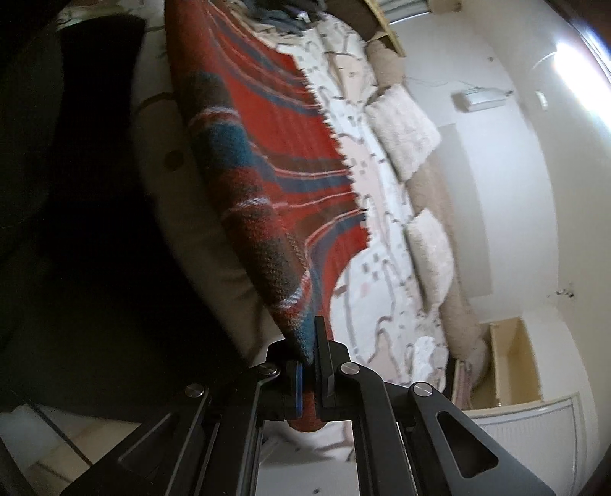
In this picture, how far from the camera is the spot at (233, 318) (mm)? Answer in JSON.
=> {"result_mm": 237}
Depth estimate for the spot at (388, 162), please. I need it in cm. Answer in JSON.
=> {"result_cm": 93.2}
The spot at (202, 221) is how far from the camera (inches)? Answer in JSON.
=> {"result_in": 8.7}
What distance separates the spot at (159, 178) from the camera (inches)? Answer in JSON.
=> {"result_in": 7.8}
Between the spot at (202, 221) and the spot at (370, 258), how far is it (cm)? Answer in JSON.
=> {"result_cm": 41.8}
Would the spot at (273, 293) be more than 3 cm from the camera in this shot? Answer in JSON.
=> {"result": true}
